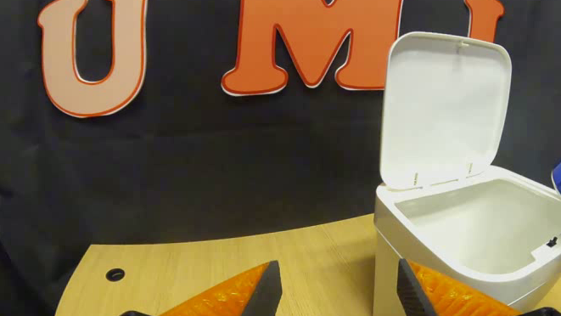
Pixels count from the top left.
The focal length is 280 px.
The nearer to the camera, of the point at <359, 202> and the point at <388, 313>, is the point at <388, 313>.
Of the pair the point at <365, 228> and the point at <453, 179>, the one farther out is the point at <365, 228>.
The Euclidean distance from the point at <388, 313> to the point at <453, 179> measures 23.2 centimeters.
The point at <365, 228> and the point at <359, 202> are 8.8 centimeters apart.
